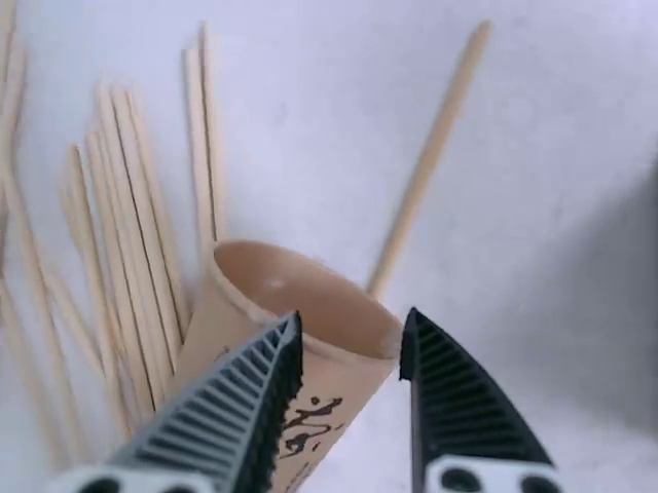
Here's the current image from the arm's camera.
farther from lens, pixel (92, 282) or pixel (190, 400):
pixel (92, 282)
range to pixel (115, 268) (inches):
8.3
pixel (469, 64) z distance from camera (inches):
7.2
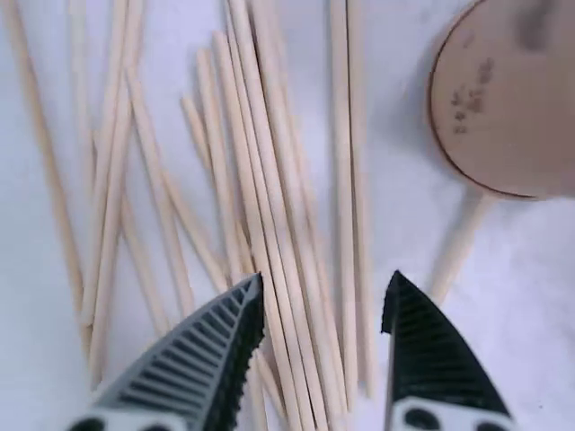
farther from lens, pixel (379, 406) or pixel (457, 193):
pixel (379, 406)
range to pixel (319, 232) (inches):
7.1
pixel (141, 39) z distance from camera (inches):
6.7
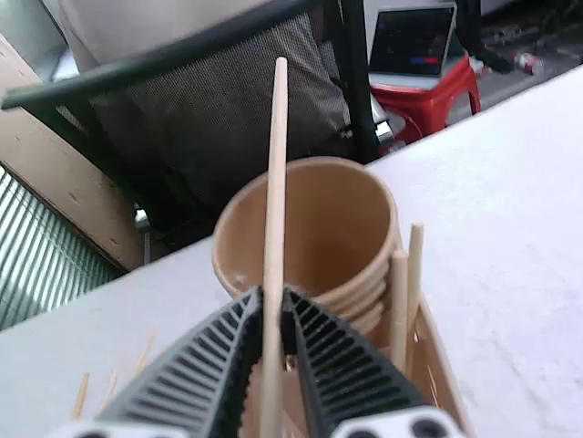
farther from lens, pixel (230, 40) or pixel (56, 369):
pixel (230, 40)
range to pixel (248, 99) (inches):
24.4
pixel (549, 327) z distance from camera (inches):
11.4
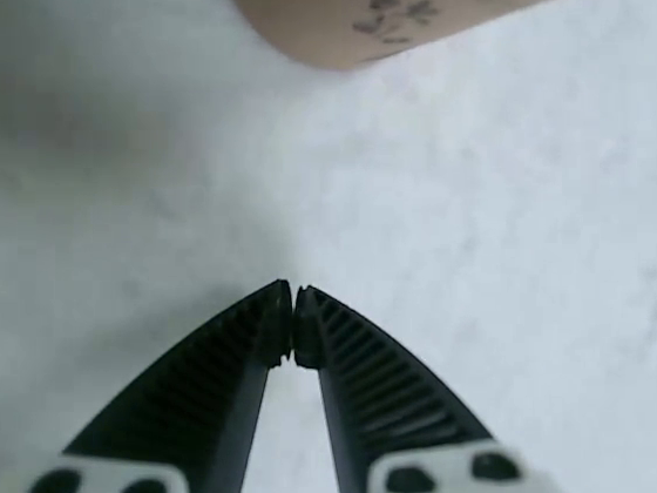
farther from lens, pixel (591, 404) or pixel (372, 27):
pixel (591, 404)
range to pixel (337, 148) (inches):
6.5
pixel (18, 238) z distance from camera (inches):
5.6
